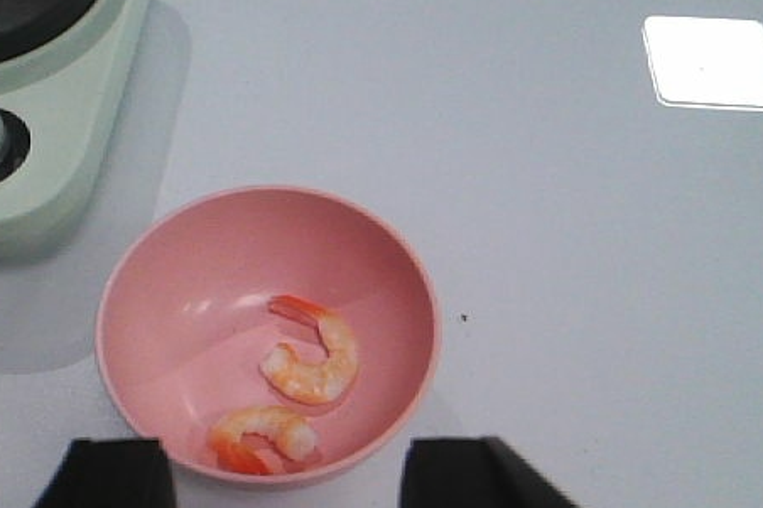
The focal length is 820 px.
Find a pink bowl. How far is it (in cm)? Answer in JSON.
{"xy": [189, 329], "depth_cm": 36.4}
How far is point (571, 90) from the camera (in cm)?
46.9
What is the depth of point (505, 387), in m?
0.366
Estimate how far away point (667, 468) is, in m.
0.343
